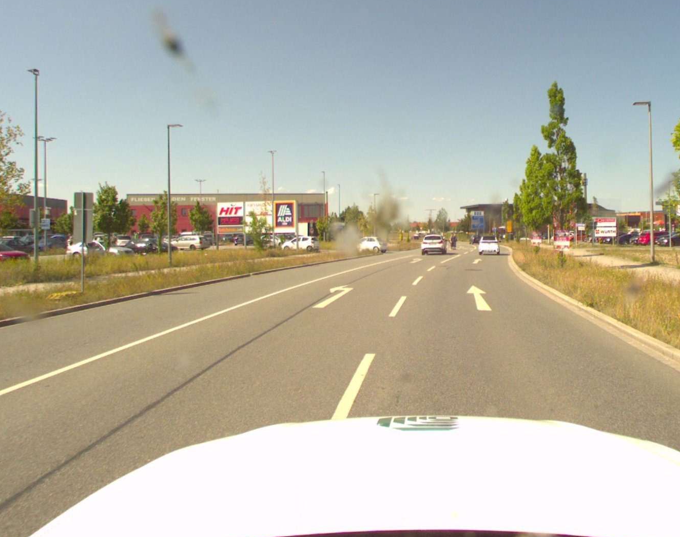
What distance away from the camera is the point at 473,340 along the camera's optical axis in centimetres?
704

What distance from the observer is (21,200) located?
62.3 feet

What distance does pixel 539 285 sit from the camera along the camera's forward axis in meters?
13.9

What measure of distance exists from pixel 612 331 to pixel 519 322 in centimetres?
154

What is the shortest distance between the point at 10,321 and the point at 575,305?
1115cm

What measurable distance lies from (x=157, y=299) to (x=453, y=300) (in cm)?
773

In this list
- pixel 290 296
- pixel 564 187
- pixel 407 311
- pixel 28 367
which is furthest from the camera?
pixel 564 187

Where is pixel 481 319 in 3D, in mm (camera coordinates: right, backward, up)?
(2555, -8638, -892)

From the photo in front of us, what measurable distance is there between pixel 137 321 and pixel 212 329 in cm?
206

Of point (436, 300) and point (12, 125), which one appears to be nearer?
point (436, 300)

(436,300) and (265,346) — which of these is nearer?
(265,346)

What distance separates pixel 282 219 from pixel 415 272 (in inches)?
1040

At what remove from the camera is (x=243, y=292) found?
14701 mm

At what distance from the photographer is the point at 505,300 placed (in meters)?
11.0

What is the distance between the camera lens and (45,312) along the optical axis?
11.6 metres

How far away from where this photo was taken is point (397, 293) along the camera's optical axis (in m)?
12.7

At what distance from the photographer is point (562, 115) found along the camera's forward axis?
59.6ft

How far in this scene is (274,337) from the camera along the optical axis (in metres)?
7.61

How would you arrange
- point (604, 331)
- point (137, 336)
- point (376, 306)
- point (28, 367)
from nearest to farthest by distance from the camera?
point (28, 367) → point (604, 331) → point (137, 336) → point (376, 306)

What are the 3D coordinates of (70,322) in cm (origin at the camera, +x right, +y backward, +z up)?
(-510, -1067, -99)

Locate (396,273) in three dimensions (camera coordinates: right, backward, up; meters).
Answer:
(2.33, -19.52, -0.20)

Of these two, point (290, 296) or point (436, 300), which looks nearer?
point (436, 300)

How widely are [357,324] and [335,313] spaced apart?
136cm
